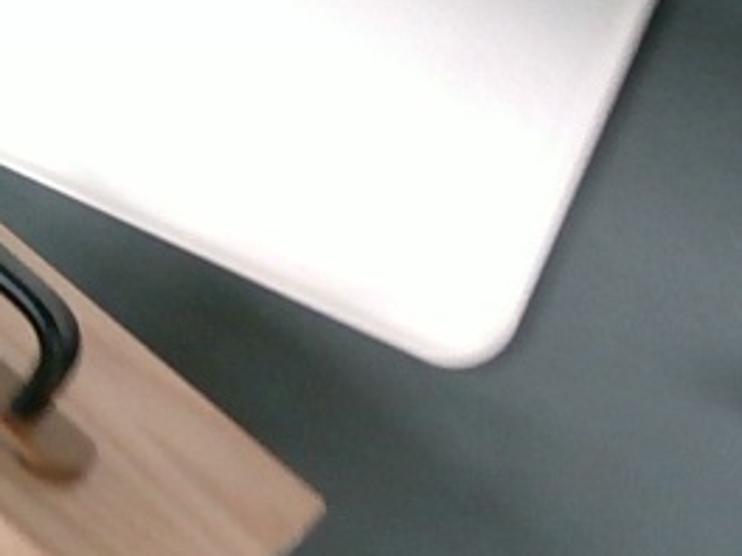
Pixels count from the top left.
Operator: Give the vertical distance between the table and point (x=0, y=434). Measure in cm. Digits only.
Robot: 27.4
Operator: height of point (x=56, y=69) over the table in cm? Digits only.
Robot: 0.0
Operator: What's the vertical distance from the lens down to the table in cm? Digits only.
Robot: 54.1
